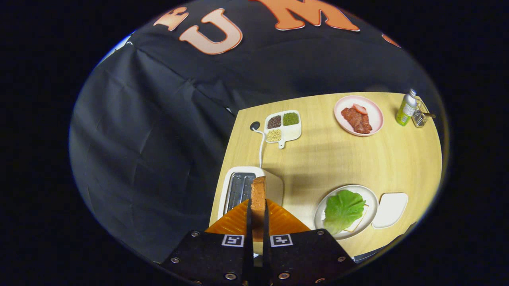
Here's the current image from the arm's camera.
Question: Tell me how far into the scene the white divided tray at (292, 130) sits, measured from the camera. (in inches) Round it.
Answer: 20 in, roughly.

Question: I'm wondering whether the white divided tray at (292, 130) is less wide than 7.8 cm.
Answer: No

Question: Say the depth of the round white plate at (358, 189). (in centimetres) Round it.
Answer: Looks like 28 cm.

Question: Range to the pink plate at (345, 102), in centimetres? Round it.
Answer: I'd say 43 cm.

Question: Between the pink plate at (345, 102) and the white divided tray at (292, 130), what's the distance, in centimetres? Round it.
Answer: Straight line: 28 cm.

